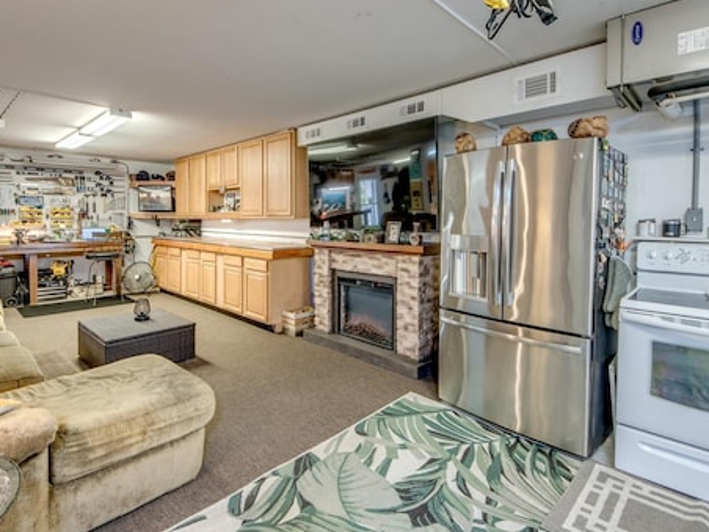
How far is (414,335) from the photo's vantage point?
3581 millimetres

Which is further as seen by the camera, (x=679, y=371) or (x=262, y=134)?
(x=262, y=134)

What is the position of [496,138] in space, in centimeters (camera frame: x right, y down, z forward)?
(122, -113, 363)

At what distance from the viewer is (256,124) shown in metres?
4.70

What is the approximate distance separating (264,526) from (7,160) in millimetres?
7053

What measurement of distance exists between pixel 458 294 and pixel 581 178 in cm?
103

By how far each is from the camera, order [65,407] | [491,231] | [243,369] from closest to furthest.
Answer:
[65,407] → [491,231] → [243,369]

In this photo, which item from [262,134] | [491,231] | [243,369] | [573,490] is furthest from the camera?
[262,134]

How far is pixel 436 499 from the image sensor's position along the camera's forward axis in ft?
6.77

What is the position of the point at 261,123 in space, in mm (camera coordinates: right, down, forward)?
(-1119, -1702, 4635)

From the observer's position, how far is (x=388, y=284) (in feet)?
12.7

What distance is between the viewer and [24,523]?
1.42 m

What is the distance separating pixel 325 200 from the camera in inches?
176

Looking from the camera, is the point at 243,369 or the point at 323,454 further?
the point at 243,369

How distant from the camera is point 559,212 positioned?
245 cm

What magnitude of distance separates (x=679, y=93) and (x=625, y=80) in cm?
34

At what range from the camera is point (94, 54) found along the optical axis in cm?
258

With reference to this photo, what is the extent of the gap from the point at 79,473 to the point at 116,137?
4.84 meters

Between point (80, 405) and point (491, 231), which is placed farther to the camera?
point (491, 231)

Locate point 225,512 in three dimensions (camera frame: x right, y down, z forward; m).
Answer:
(-0.60, 1.11, 1.86)

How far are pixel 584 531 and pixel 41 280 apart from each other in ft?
24.1

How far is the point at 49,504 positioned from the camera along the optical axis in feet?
5.10

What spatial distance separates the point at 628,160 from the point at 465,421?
209 cm
